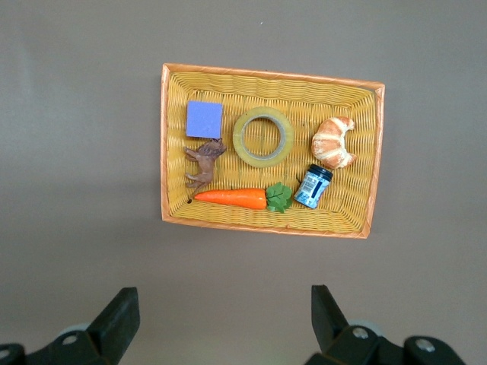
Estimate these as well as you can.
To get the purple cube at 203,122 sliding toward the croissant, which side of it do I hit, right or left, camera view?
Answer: left
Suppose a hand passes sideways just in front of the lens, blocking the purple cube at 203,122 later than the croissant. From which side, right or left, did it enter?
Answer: right
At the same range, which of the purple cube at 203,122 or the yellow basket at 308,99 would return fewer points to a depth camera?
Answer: the purple cube
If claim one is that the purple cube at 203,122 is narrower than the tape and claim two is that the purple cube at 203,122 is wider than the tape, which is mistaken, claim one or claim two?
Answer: claim two
